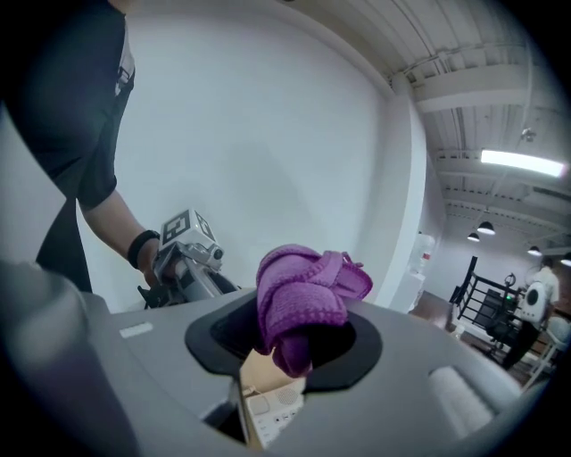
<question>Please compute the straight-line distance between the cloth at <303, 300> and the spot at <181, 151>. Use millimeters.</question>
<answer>Approx. 665 mm.</answer>
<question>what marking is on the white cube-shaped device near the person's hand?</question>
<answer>black and white square tag patterns</answer>
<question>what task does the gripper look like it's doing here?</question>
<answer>It seems to be handling a bunched-up purple cloth, maybe folding or moving it.</answer>
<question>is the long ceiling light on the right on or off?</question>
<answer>The long ceiling light is on.</answer>
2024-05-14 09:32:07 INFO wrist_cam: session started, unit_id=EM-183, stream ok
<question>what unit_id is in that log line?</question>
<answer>EM-183</answer>
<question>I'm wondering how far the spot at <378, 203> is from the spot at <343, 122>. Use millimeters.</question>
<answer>Approx. 690 mm.</answer>
